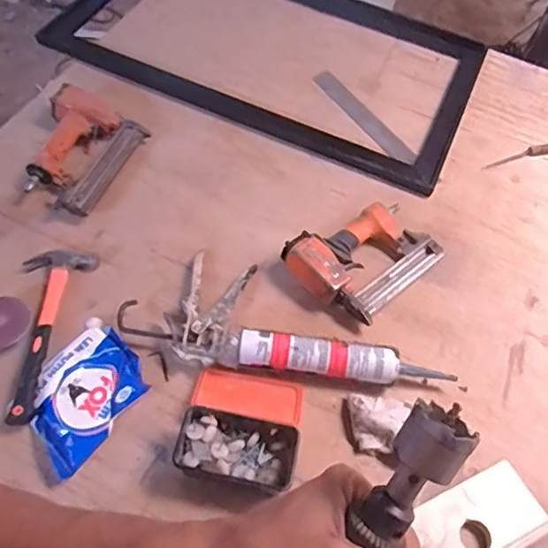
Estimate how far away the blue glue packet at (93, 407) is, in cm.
73.2
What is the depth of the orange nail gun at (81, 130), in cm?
94.4
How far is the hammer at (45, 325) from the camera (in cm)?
77.4
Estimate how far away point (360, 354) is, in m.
0.75
